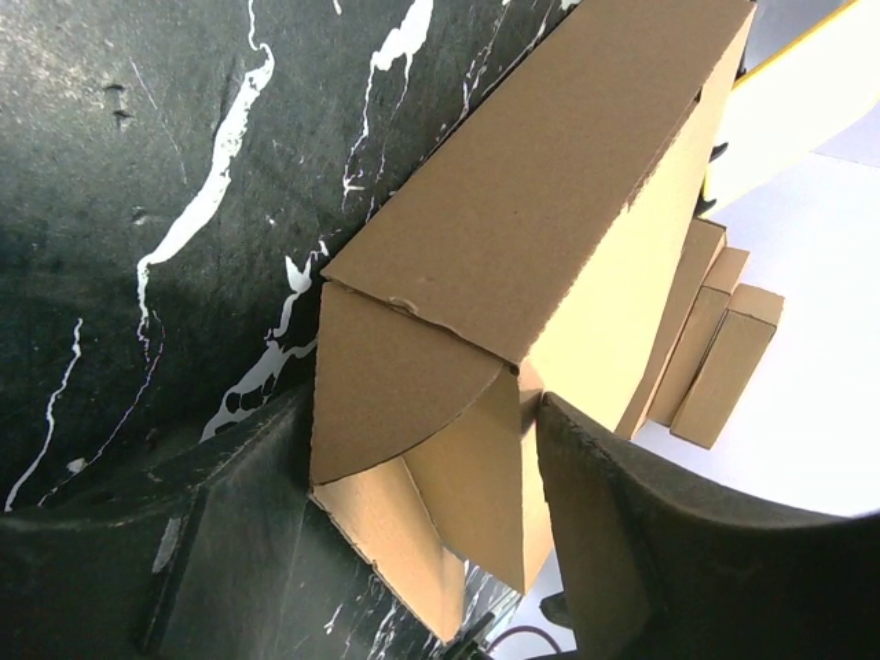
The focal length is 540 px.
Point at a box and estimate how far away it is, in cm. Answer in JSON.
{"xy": [710, 305], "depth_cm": 59.1}
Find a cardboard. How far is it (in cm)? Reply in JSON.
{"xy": [752, 316], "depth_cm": 57.3}
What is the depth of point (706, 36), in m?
0.183
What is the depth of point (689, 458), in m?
0.779
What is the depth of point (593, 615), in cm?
9.7
